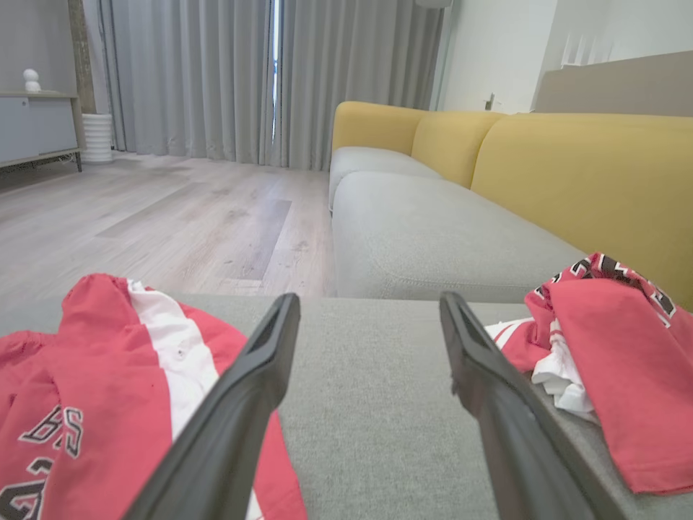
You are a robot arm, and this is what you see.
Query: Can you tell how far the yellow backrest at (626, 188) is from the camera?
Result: 2.5 feet
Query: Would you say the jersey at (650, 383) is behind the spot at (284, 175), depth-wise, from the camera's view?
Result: no
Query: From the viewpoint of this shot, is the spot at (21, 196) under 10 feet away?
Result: yes
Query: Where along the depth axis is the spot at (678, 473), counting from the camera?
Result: 0.7 feet
